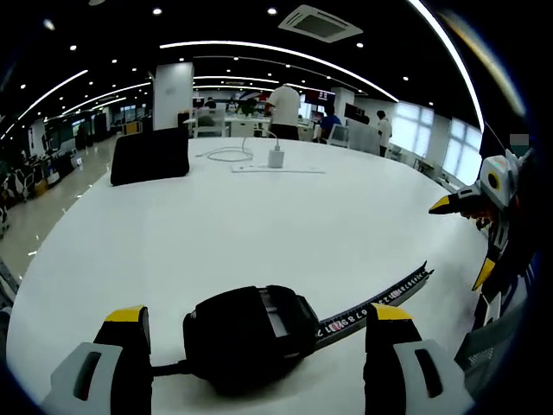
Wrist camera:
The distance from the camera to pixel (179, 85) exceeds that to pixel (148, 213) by 3.3 metres.
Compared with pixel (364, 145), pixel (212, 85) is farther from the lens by 3.3 metres.
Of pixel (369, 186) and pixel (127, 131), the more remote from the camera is pixel (127, 131).
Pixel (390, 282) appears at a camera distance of 0.2 metres.
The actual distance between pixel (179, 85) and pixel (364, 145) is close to 4.9 metres.
